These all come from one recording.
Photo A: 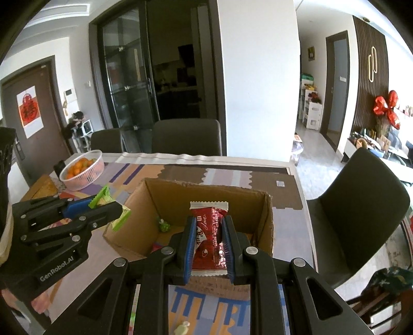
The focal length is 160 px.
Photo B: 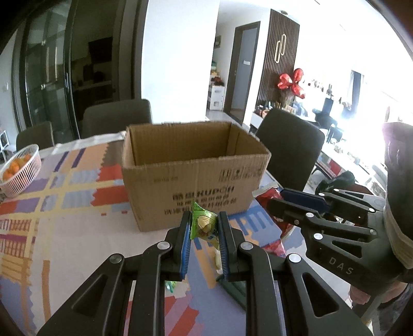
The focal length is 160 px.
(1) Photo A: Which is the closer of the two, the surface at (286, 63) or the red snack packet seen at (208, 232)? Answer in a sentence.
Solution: For the surface at (286, 63) versus the red snack packet seen at (208, 232), closer to the camera is the red snack packet seen at (208, 232).
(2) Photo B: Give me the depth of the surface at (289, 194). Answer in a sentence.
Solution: The distance between the lens and the surface at (289, 194) is 0.15 m.
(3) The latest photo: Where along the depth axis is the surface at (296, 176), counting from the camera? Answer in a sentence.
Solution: The camera sees the surface at (296, 176) at a depth of 0.68 m.
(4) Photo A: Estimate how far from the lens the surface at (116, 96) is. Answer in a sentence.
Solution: Looking through the camera, the surface at (116, 96) is about 1.50 m away.
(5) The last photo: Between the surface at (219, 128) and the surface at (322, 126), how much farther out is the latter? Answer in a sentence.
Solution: The surface at (322, 126) sits deeper in the scene than the surface at (219, 128), by 2.44 m.
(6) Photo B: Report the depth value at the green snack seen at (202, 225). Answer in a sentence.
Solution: From where the picture was taken, the green snack seen at (202, 225) is about 0.11 m away.
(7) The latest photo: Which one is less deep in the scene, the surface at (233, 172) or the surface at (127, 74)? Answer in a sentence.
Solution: Of the surface at (233, 172) and the surface at (127, 74), the camera is closer to the surface at (233, 172).
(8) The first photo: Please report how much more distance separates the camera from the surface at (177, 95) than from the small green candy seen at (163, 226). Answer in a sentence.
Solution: Along the depth axis, the surface at (177, 95) lies beyond the small green candy seen at (163, 226) by 2.71 m.
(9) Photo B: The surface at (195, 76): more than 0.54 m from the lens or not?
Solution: Yes.
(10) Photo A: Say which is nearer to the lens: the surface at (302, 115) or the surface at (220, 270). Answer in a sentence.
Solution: Comparing the surface at (302, 115) and the surface at (220, 270), the smaller distance from the camera belongs to the surface at (220, 270).
